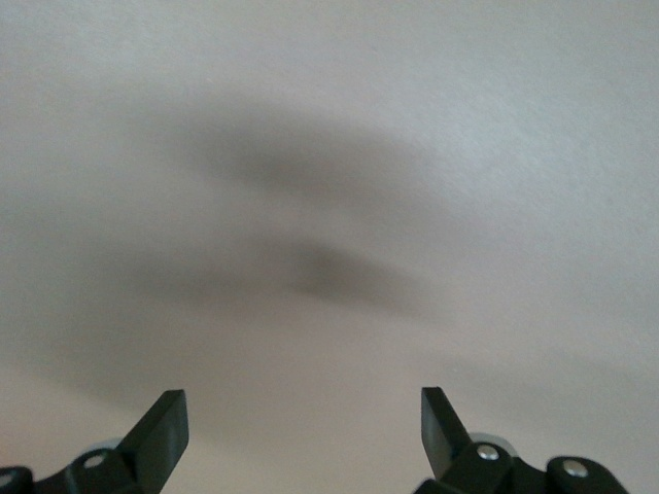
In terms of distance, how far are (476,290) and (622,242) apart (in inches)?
3.49

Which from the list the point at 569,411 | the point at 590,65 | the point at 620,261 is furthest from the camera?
the point at 569,411

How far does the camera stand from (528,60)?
0.723 ft

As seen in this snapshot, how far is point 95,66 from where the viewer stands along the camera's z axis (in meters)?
0.26

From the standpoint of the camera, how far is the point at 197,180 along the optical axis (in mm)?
269

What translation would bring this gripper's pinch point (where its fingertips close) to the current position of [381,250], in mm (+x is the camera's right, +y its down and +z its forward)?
(43, -58, 97)

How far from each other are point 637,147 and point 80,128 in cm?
35.1

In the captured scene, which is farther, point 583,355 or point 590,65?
point 583,355

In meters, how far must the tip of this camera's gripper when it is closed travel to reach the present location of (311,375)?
0.13

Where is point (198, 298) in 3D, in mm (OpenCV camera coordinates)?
(-98, 37, 291)

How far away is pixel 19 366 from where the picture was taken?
33.6cm

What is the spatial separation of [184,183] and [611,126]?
10.36 inches

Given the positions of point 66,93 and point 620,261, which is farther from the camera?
point 66,93

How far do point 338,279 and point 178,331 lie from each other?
0.13 metres

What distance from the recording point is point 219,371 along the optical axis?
0.30 meters

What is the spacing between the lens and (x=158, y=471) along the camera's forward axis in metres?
0.12

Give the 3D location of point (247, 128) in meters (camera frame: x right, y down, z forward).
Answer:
(-0.054, -0.077, 0.255)

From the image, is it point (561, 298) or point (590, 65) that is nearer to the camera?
point (590, 65)

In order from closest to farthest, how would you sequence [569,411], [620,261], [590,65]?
[590,65]
[620,261]
[569,411]

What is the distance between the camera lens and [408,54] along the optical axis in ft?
0.75

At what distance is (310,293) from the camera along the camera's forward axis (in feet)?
0.91

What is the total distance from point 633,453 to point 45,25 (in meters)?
0.48

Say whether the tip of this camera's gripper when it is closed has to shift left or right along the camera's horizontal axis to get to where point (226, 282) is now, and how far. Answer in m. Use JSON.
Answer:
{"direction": "left", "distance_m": 0.065}

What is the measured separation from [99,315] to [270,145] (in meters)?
0.19

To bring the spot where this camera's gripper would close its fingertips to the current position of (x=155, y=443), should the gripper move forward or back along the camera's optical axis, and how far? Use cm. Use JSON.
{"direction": "back", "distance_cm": 4.2}

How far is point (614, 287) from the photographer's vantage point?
243 millimetres

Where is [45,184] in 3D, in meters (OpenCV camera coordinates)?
(-0.209, -0.047, 0.288)
